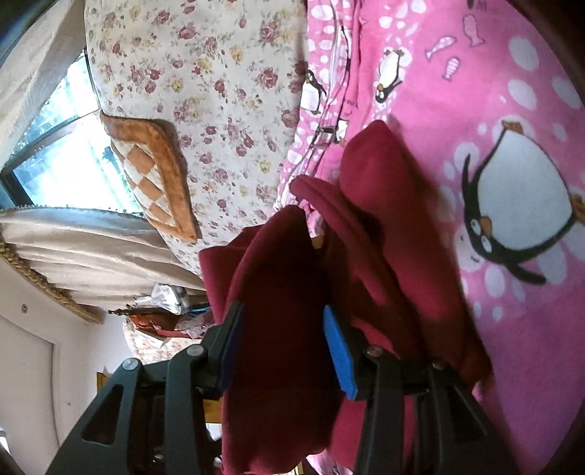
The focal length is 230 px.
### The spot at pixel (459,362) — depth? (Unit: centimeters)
6.0 centimeters

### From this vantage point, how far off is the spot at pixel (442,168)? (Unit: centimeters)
7.6 centimeters

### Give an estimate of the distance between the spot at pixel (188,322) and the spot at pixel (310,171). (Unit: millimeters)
1309 millimeters

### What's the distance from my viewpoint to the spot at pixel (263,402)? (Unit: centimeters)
9.5 centimeters

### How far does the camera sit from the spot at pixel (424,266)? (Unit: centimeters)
8.2 centimeters

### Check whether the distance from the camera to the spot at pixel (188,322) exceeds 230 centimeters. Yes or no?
no

